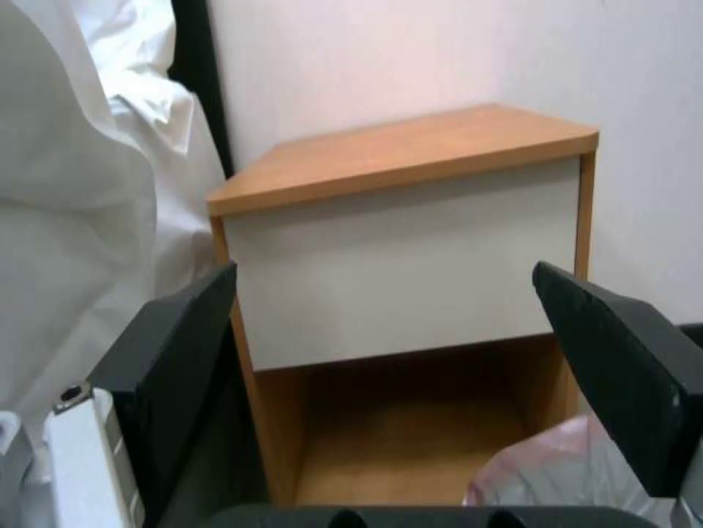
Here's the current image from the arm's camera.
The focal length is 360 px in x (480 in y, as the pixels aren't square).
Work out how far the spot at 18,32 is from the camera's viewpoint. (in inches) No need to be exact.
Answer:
The depth is 6 inches.
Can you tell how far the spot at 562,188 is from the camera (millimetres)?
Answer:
Maybe 343 millimetres.
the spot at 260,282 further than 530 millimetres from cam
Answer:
no
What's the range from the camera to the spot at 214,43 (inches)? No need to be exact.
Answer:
I'd say 25 inches.
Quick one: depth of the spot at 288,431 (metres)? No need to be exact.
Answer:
Approximately 0.55 metres.
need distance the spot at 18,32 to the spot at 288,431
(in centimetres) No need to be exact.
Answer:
About 48 centimetres.
